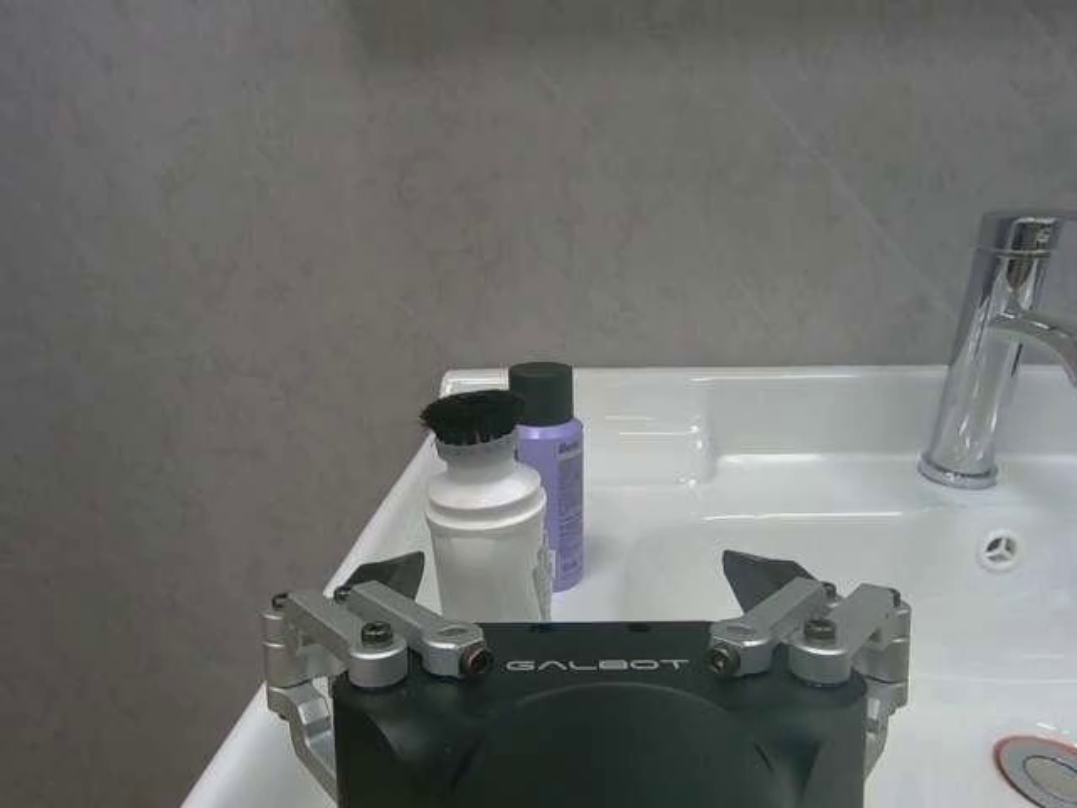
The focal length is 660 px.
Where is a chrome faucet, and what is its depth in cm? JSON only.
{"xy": [993, 356], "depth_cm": 42.8}
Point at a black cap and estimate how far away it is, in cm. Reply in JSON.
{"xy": [542, 394], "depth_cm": 32.4}
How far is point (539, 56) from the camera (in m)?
0.468
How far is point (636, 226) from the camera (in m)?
0.499
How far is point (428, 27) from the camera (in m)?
0.467
